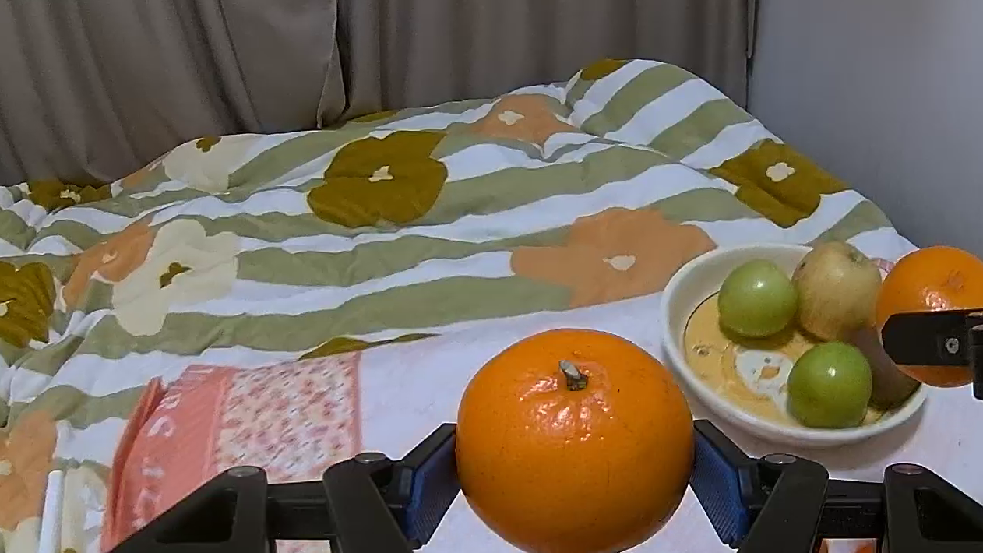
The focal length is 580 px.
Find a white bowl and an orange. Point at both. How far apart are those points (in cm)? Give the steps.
White bowl: pixel (700, 280), depth ≈ 42.6 cm
Orange: pixel (575, 427), depth ≈ 11.8 cm
Offset across the image ≈ 10.3 cm
Depth offset = 42.6 − 11.8 = 30.8 cm
Total distance = √(offset across the image² + depth offset²) = √(10.3² + 30.8²) = 32.5 cm
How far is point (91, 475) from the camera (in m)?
0.489
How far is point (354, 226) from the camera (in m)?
0.882
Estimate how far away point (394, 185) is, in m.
0.923
